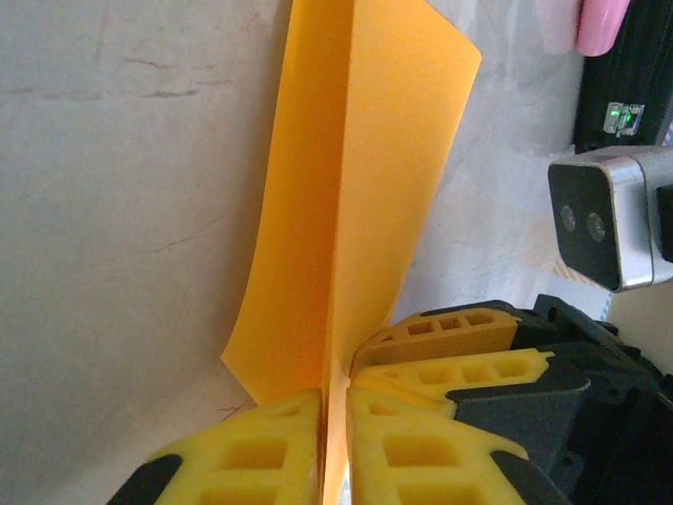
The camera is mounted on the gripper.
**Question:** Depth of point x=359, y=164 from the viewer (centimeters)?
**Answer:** Close to 11.8 cm.

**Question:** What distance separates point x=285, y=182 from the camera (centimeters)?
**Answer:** It's roughly 9.6 cm from the lens.

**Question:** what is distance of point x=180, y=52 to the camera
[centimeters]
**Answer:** About 6.9 cm.

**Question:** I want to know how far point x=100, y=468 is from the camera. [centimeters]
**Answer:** Approximately 8.2 cm.

